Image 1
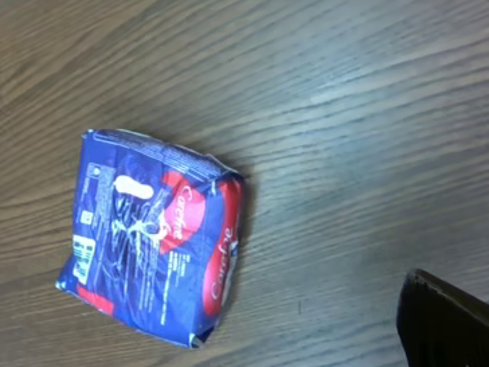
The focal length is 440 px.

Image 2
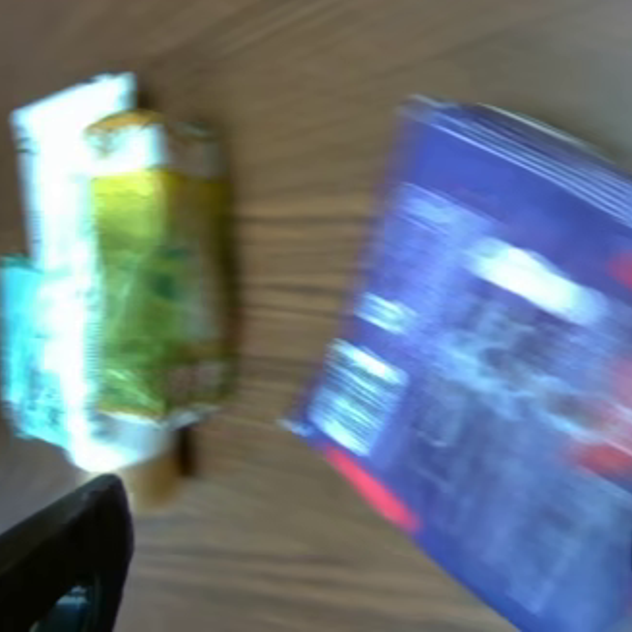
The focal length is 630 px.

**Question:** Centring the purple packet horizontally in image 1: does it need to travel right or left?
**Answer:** Right.

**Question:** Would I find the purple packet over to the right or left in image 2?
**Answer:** Right.

